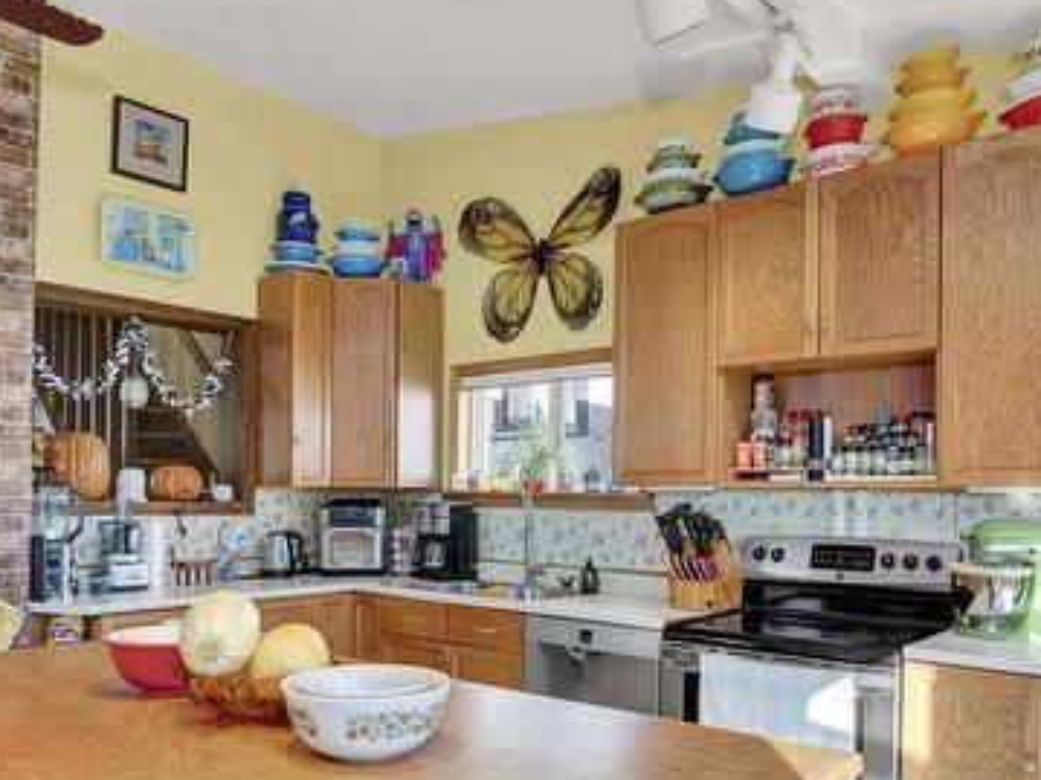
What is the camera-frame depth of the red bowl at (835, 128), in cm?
297.7
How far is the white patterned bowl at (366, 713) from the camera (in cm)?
119.5
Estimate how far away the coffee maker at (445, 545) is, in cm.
426.2
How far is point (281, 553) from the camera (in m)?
4.19
